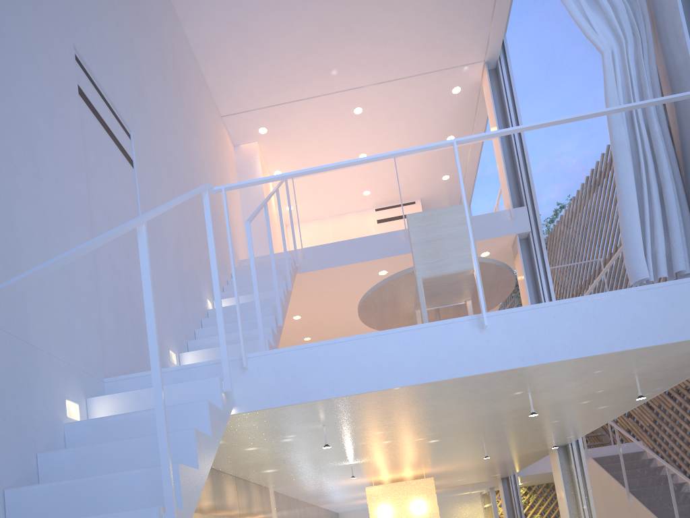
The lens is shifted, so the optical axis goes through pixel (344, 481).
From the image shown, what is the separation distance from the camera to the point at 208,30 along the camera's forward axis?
3.07 metres

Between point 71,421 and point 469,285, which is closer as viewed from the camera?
point 71,421

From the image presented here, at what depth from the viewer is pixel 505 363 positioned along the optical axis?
1.48m

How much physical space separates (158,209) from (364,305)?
1104 millimetres

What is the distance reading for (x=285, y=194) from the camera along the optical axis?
4575 mm

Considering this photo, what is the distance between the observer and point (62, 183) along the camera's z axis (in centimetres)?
152

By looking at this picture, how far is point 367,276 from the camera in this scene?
369 centimetres

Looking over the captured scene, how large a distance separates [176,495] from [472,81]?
12.9ft

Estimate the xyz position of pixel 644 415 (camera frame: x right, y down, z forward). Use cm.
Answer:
(275, -61, 508)

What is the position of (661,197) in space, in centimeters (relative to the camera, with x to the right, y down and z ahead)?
(92, -83, 162)

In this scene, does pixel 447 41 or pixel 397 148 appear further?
pixel 397 148

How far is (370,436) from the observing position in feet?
7.06

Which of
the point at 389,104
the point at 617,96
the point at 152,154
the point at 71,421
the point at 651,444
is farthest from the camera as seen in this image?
the point at 651,444

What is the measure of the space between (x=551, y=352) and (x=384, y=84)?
3107 millimetres

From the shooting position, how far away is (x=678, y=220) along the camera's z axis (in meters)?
1.56

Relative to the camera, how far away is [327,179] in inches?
176

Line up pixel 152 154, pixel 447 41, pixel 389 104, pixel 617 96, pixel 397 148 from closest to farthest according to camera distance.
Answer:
pixel 617 96, pixel 152 154, pixel 447 41, pixel 389 104, pixel 397 148

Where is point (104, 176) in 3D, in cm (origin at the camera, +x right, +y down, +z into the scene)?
(-78, -99, 181)

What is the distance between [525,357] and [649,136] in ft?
2.68

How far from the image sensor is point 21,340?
1242 millimetres

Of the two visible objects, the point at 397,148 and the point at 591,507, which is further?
the point at 397,148

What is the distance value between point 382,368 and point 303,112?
3.15 meters

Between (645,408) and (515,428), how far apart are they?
3.29 m
